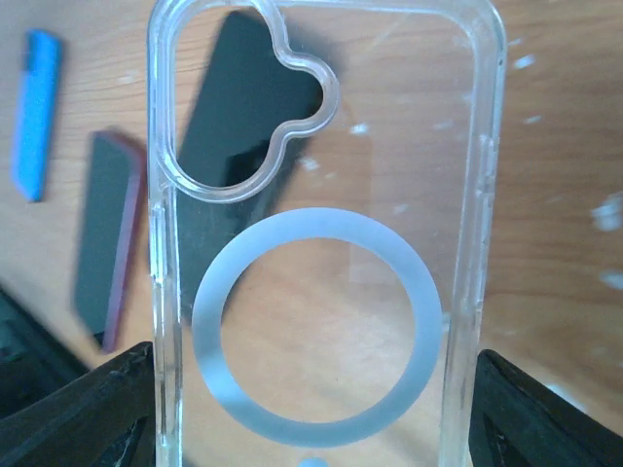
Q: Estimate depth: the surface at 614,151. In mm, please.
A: 96 millimeters
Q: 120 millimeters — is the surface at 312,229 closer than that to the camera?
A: Yes
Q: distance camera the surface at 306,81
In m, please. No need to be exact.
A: 0.15 meters
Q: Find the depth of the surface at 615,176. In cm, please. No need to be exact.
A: 10 centimeters
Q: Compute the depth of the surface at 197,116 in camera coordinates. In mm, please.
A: 190 millimeters
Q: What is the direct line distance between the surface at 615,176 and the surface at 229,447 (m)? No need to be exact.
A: 0.20 meters
